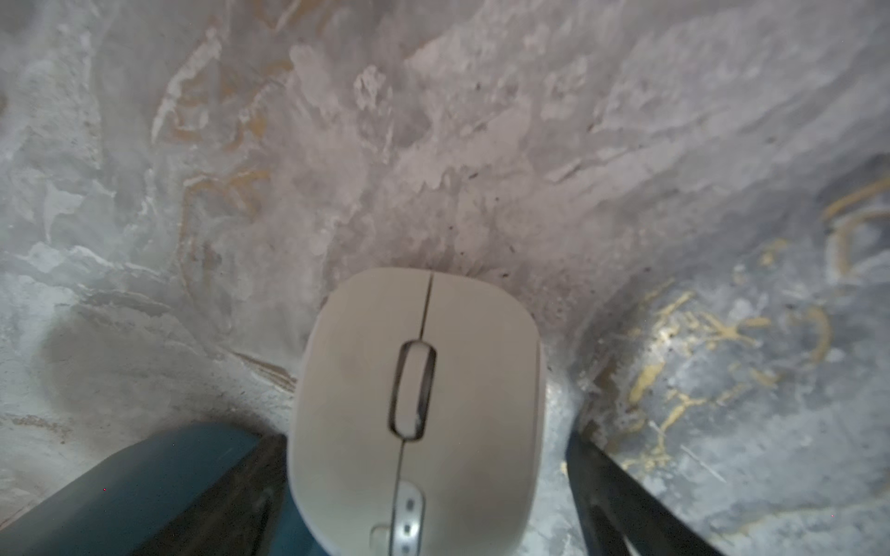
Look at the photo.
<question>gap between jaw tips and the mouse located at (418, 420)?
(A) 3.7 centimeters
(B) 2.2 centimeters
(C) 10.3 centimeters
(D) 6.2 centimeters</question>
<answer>(A)</answer>
